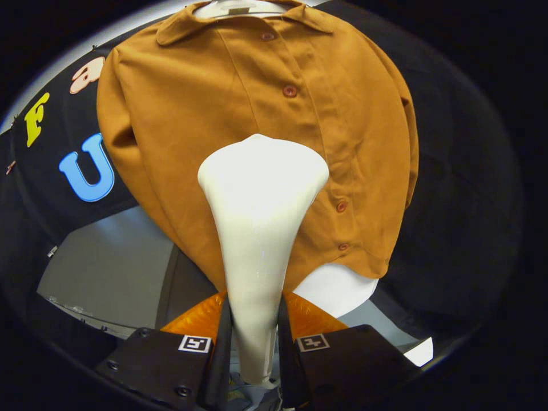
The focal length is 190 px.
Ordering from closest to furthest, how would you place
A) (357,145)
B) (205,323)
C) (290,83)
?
(205,323) → (290,83) → (357,145)

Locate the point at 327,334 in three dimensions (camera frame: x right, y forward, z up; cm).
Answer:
(2.7, 6.4, -6.8)

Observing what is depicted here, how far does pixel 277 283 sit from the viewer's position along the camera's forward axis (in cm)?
11.3

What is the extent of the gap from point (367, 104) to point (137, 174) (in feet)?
1.02

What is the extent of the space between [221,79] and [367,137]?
0.20 meters

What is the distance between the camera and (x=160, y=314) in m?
0.13

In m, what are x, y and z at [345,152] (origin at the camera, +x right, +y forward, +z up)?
(0.092, 0.218, 0.077)

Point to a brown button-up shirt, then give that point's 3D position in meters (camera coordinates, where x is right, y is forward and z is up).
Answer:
(206, 108), at (-0.068, 0.163, 0.119)

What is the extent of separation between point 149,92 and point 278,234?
0.22m

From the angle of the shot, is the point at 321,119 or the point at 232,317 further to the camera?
the point at 321,119

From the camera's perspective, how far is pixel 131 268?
191mm

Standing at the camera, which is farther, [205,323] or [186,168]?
[186,168]

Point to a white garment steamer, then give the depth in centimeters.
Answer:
(260,194), 11.7 centimeters

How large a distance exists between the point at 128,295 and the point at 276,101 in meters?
0.32

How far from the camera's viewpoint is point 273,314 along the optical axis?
0.10 meters

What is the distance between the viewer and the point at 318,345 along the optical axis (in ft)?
0.19

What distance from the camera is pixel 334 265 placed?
319mm

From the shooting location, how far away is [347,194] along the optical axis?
0.25 m

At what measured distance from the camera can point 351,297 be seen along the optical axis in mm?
381

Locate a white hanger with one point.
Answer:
(234, 7)
